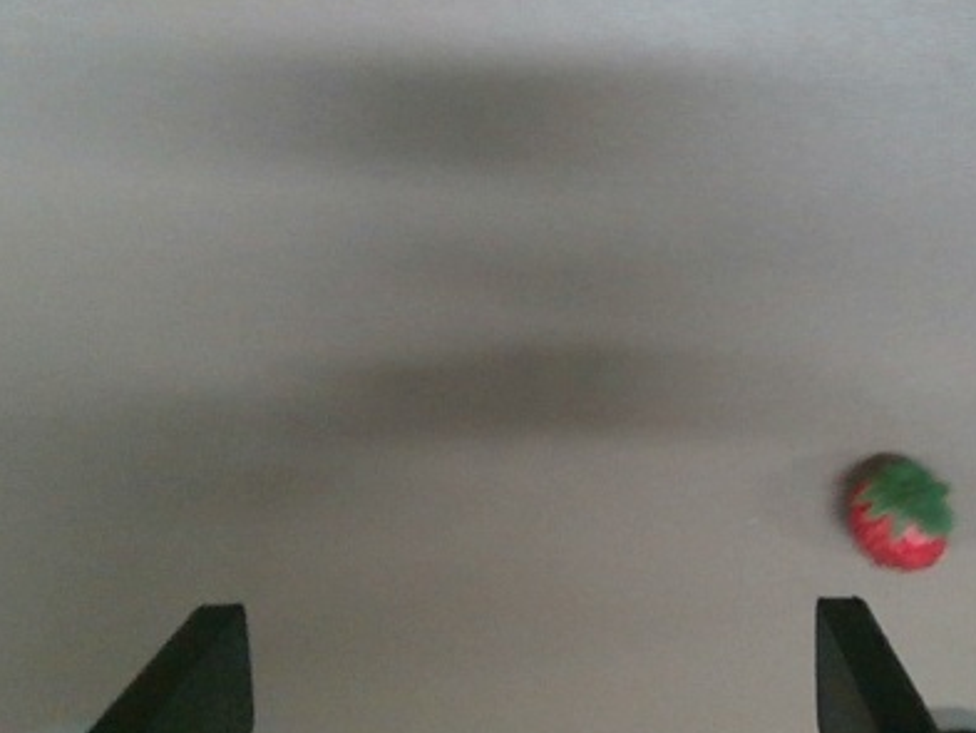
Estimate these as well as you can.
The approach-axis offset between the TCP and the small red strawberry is 12.1 cm.
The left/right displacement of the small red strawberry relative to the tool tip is 10.3 cm right.
